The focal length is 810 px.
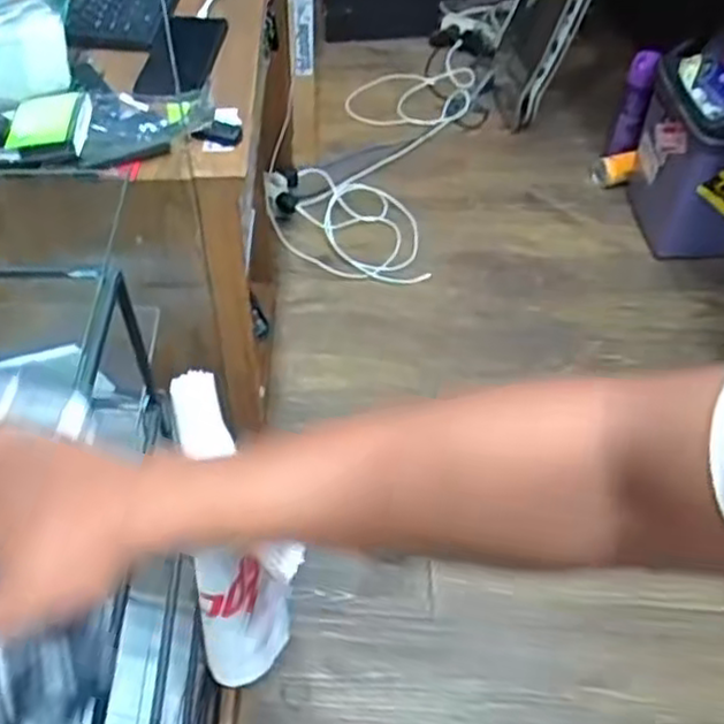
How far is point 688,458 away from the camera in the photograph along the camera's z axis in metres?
0.359

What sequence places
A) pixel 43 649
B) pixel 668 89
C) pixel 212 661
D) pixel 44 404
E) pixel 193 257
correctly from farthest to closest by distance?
pixel 668 89 > pixel 212 661 > pixel 193 257 > pixel 44 404 > pixel 43 649

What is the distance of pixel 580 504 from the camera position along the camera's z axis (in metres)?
0.382

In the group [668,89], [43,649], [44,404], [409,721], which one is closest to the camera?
[43,649]

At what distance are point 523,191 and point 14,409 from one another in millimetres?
1595

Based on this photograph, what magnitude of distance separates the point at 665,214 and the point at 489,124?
0.558m

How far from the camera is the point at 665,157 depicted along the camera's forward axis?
1.673 meters

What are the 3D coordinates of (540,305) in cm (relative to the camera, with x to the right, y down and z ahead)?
(35.5, -12.2, 169.3)

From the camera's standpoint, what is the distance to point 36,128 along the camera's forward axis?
0.783 meters

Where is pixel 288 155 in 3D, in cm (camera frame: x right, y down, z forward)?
(-17.4, -48.3, 183.3)

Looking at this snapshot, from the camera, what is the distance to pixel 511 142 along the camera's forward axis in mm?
1983

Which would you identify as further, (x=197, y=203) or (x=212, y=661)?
(x=212, y=661)

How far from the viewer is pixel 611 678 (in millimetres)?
1288

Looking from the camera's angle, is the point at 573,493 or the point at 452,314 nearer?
the point at 573,493

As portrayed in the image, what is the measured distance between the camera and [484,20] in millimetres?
2289

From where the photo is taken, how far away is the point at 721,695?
1.281 meters

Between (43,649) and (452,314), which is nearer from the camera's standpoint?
(43,649)

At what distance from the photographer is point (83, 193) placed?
0.797 m

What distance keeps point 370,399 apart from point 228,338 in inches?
24.51

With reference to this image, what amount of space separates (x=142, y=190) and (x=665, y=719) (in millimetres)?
1047

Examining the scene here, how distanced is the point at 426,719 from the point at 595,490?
3.222 feet

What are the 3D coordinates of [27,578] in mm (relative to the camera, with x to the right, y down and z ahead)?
(-168, 107, 398)

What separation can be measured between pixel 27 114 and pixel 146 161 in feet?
0.463
